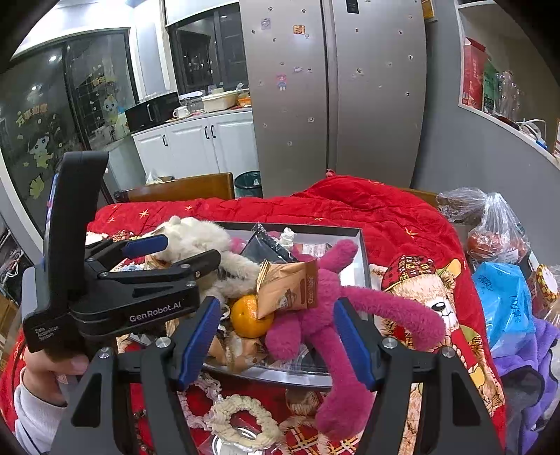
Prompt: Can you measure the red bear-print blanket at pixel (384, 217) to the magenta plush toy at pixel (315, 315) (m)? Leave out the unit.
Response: 0.243

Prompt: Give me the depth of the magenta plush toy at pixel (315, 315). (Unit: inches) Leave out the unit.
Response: 7.1

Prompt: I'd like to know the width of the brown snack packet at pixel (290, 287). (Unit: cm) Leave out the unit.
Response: 5.0

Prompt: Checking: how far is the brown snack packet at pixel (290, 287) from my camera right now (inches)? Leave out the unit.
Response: 6.2

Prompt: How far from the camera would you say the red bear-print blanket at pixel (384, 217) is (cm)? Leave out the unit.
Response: 33.6

